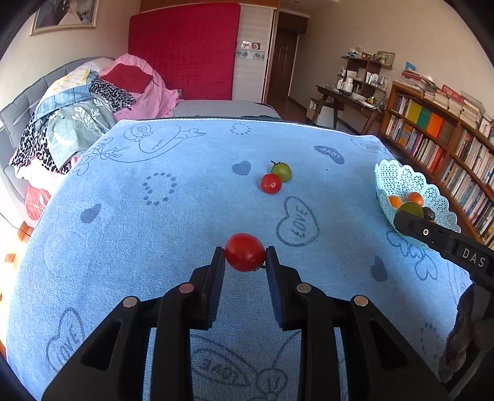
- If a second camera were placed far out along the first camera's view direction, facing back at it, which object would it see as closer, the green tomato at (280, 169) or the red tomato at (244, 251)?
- The green tomato.
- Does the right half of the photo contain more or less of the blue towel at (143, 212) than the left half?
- Less.
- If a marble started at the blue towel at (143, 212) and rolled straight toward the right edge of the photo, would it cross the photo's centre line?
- Yes.
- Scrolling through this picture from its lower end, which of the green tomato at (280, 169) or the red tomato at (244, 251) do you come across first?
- The red tomato.
